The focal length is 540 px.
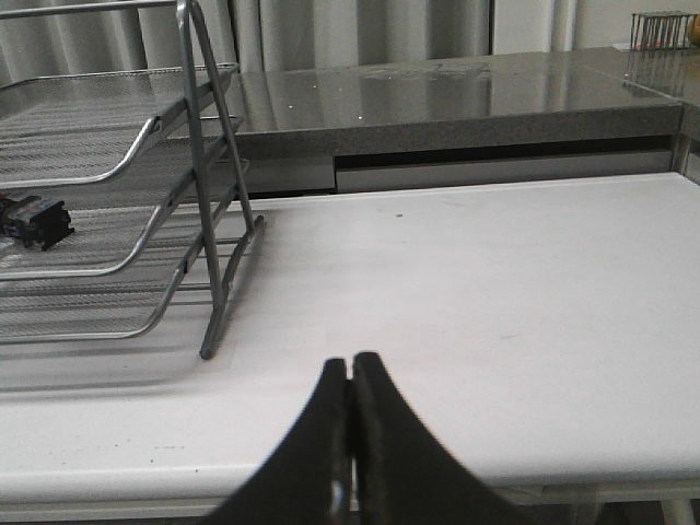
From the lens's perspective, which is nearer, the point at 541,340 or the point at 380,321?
the point at 541,340

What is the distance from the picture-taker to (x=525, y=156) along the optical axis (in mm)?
752

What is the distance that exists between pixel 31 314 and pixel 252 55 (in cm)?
90.3

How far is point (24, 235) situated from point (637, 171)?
72.5cm

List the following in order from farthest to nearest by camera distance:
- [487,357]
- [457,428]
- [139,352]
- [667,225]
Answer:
[667,225] > [139,352] > [487,357] > [457,428]

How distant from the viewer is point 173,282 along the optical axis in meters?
0.415

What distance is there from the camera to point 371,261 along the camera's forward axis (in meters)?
0.573

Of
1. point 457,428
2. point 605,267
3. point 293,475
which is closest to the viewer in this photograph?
point 293,475

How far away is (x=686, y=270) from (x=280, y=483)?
0.555m

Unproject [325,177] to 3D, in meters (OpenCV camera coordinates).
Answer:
(-0.030, -0.100, 0.747)

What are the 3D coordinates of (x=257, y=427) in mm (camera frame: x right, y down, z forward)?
(-61, 121, 368)

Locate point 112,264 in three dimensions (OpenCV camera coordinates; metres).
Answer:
(-0.161, 0.010, 0.372)

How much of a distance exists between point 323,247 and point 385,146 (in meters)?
0.193

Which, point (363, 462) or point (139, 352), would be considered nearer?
point (363, 462)

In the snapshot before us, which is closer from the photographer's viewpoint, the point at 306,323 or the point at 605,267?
the point at 306,323

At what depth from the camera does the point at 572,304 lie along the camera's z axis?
0.474 metres

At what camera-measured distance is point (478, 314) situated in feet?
1.542

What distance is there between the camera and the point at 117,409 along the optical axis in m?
0.393

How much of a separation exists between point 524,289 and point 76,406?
386 mm

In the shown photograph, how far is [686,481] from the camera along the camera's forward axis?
12.93 inches

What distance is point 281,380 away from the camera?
0.409 m

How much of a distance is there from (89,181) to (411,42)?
40.58 inches

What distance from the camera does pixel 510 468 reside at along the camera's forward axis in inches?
12.87
